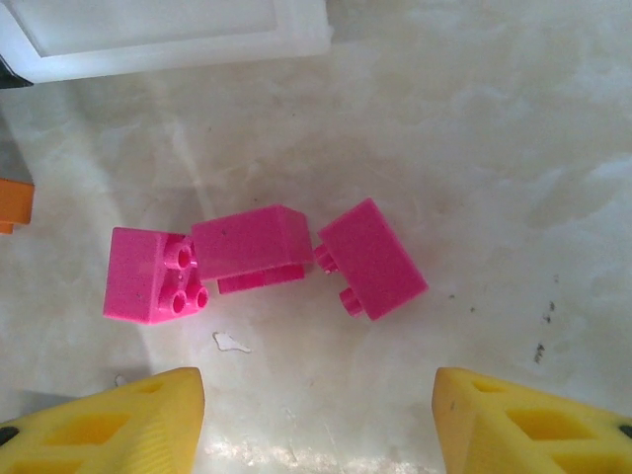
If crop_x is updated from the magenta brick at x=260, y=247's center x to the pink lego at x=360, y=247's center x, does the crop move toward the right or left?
right
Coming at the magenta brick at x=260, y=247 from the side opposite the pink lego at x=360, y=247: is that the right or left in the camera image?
left
